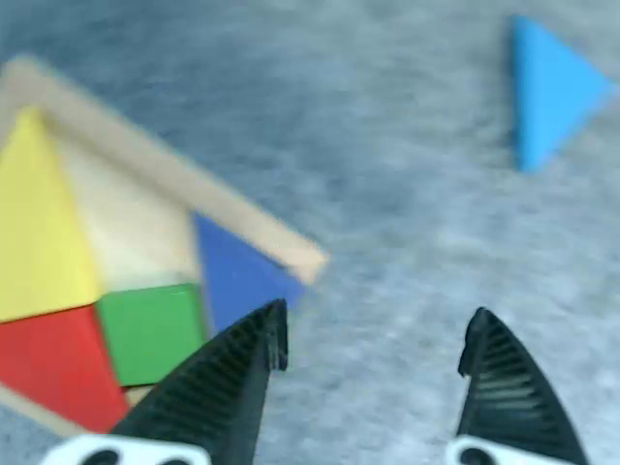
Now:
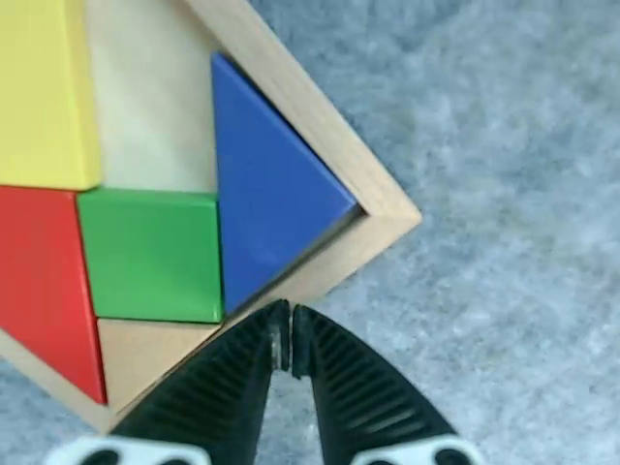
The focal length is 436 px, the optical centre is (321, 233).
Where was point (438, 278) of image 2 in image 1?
[362, 298]
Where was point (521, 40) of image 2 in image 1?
[352, 121]
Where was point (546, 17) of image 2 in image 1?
[363, 102]
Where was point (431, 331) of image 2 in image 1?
[373, 340]
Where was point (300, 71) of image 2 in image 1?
[209, 186]
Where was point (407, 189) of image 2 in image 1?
[314, 241]
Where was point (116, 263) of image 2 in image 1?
[126, 348]
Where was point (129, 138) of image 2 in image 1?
[115, 259]
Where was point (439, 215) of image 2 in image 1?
[344, 252]
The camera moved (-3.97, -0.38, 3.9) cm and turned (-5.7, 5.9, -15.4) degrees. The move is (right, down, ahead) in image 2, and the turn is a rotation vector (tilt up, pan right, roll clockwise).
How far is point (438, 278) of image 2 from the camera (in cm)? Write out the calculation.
Match in image 1: (362, 298)
Lens distortion: small
With the camera's turn undone = (362, 298) rotated by (5.7, -5.9, 15.4) degrees = (305, 257)
Parallax in x = 305 - 438 = -133 px
Pixels from centre = 305 - 321 = -16 px
Depth = (focal length * move right - pixels from centre * move ahead) / parallax = (436 * (-3.97) - (-16) * 3.9) / (-133) = (-1730.92 - (-62.4)) / (-133) = -1668.52 / (-133) = 12.5 cm
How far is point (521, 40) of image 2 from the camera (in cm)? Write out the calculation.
Match in image 1: (352, 121)
Lens distortion: small
With the camera's turn undone = (352, 121) rotated by (5.7, -5.9, 15.4) degrees = (343, 81)
Parallax in x = 343 - 521 = -178 px
Pixels from centre = 343 - 321 = 22 px
Depth = (focal length * move right - pixels from centre * move ahead) / parallax = (436 * (-3.97) - 22 * 3.9) / (-178) = (-1730.92 - 85.8) / (-178) = -1816.72 / (-178) = 10.2 cm
